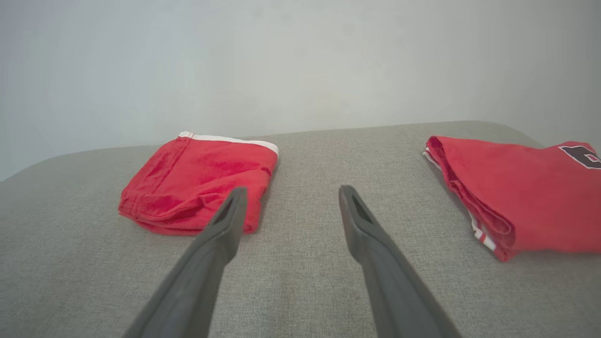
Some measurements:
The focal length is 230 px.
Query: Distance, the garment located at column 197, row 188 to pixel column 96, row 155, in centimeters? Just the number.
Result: 37.3
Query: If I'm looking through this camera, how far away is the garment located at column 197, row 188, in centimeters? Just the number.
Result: 25.7
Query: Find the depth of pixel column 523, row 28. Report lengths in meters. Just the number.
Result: 0.443
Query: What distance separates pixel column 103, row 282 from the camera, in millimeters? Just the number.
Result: 207
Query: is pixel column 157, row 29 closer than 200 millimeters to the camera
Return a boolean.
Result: False
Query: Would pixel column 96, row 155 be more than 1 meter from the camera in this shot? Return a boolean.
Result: False
